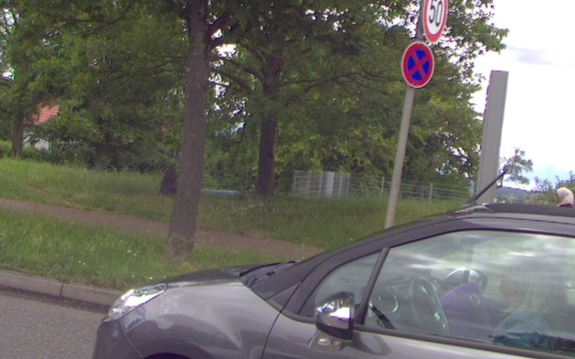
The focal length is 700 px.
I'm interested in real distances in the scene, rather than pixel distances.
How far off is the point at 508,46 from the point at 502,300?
12.7 meters

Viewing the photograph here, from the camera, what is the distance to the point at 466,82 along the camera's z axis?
1573 cm

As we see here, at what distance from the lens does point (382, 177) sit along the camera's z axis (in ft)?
149

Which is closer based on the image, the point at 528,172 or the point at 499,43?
the point at 499,43

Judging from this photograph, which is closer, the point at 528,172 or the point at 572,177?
the point at 528,172

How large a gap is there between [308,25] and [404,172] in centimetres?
4072

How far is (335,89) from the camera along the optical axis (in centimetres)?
1887

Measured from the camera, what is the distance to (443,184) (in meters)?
45.7

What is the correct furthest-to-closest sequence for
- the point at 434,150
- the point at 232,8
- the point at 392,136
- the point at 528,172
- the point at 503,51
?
the point at 434,150 → the point at 528,172 → the point at 503,51 → the point at 392,136 → the point at 232,8

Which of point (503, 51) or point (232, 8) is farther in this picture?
point (503, 51)

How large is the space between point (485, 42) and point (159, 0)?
789cm

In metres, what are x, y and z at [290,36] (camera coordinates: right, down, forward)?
(0.04, -1.80, 9.06)

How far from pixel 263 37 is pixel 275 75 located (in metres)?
8.59

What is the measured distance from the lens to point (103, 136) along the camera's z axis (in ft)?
118

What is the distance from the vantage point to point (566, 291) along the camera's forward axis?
2.65 metres

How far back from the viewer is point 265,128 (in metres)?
17.1

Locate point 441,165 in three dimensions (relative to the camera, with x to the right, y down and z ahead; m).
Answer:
(10.78, -0.95, 48.77)

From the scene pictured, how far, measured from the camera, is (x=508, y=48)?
14.9 m

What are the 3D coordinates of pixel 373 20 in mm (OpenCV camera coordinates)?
(1025, -1829, 8294)

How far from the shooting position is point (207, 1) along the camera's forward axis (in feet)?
27.3

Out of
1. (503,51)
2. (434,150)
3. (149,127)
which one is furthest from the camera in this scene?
(434,150)

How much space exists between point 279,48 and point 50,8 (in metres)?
2.77

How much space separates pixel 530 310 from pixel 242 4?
5825 millimetres
